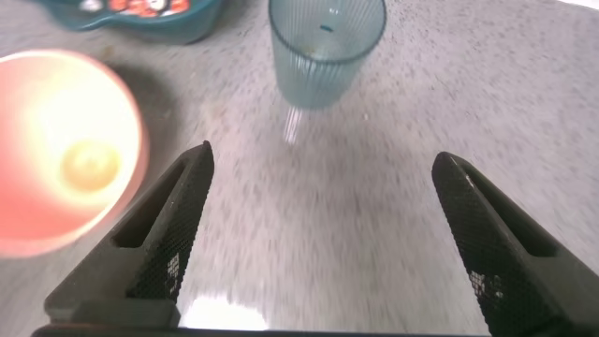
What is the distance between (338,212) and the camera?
0.30 metres

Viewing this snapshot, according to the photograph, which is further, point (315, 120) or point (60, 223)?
point (315, 120)

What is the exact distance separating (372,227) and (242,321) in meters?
0.15

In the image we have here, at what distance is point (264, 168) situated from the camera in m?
0.30

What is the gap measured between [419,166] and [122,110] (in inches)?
10.92

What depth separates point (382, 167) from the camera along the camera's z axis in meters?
0.31

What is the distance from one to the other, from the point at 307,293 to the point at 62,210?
0.23 metres

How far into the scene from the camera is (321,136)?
0.31 meters

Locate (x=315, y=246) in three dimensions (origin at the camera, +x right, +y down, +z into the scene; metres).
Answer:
(0.018, 0.071, 0.289)

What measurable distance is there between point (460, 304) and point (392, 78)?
23.8 cm

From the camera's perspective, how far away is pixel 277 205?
0.29m

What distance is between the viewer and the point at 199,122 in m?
0.30

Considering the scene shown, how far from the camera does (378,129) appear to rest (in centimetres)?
31.5

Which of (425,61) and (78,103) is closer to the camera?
(78,103)

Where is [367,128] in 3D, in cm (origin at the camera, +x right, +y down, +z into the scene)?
(7.2, -4.4, 31.4)

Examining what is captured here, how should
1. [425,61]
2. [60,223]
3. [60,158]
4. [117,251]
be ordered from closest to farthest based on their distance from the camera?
[117,251] → [60,223] → [60,158] → [425,61]

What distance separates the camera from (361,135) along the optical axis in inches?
12.31

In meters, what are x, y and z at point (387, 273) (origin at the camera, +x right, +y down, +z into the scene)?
(0.086, 0.097, 0.289)

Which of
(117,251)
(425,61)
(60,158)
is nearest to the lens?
(117,251)

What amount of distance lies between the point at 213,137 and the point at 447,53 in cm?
27.2

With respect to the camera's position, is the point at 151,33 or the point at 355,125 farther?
the point at 355,125

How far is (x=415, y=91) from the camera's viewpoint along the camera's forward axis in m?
0.33

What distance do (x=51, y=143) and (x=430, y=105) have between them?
14.61 inches
